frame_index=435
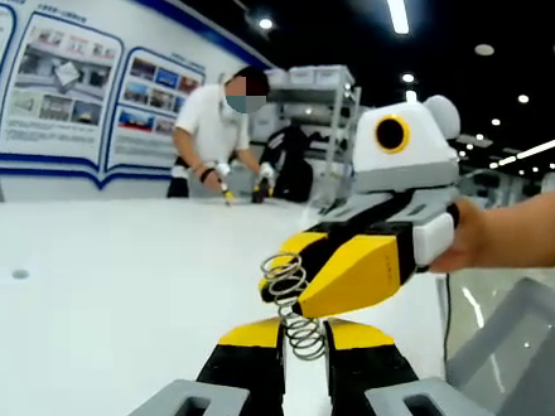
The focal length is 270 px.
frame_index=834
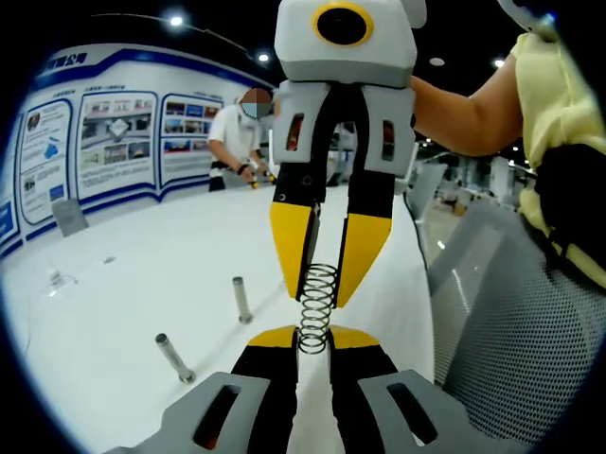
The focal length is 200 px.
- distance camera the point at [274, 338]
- 0.09 m
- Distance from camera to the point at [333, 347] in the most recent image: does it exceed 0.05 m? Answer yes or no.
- yes
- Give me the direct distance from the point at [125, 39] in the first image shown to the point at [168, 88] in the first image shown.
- 0.67 m
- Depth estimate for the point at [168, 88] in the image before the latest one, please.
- 2.18 m
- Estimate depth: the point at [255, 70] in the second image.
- 2.39 m
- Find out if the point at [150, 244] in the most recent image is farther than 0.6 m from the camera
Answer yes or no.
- no
